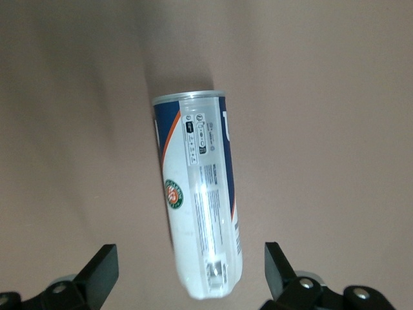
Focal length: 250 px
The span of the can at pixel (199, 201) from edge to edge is 73 millimetres.
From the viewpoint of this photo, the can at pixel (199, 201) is 248 millimetres away.
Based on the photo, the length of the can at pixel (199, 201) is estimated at 214 millimetres.
